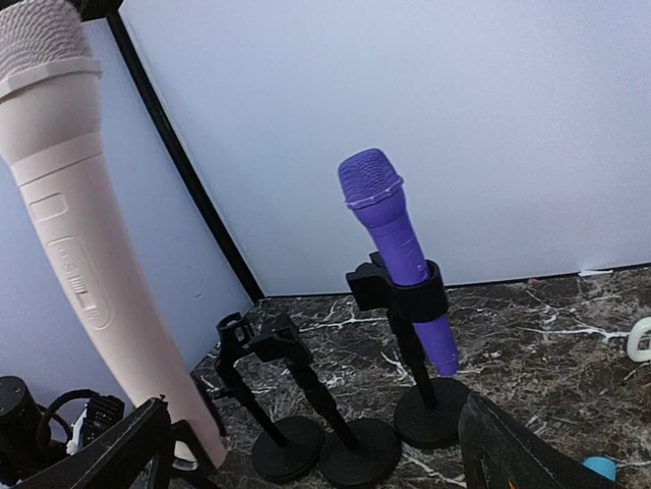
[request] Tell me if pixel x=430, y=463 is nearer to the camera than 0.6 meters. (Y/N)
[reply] Y
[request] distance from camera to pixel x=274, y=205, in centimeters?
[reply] 80.2 centimeters
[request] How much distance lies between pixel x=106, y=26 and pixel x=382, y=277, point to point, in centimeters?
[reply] 98.0 centimeters
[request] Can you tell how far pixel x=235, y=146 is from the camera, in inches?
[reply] 30.2 inches
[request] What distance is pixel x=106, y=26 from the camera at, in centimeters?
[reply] 70.6 centimeters
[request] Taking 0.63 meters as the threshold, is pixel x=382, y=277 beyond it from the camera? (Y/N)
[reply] N
